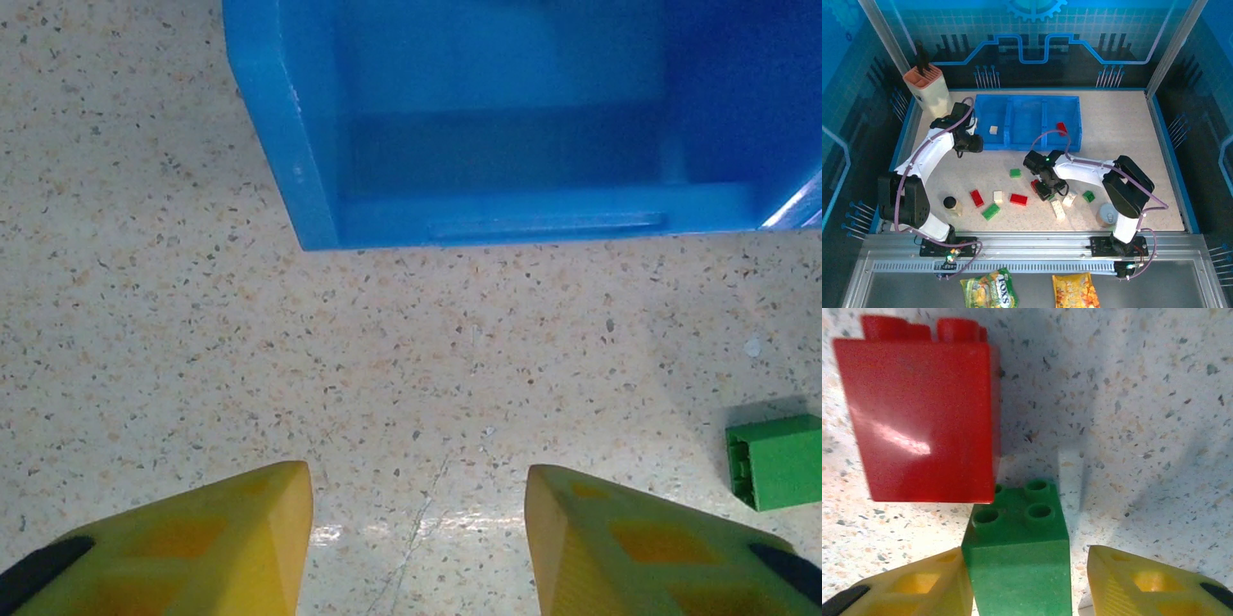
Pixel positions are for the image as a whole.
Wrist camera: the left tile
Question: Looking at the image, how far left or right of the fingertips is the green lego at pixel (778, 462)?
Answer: 14.9 centimetres to the right

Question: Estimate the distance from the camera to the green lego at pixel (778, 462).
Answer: 20.4 centimetres

